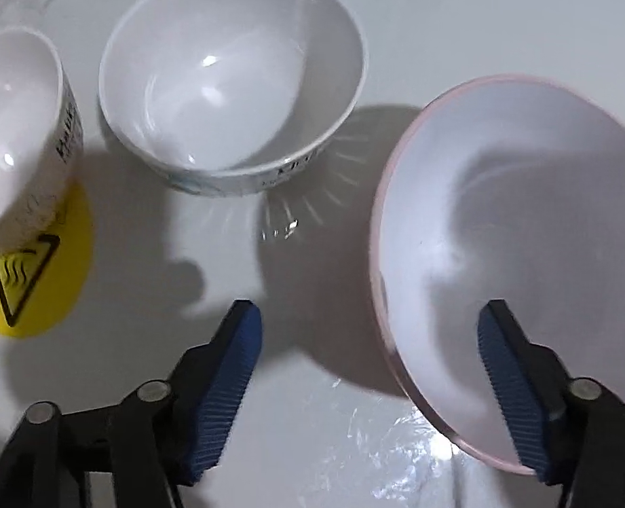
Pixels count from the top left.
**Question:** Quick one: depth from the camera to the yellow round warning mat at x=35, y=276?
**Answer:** 18.6 cm

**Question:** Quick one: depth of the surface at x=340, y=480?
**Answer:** 18.0 cm

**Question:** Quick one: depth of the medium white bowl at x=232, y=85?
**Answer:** 21.7 cm

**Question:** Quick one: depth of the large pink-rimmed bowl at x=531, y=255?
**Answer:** 19.3 cm

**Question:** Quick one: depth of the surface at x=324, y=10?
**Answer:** 17.0 cm

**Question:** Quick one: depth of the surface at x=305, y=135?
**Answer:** 21.1 cm

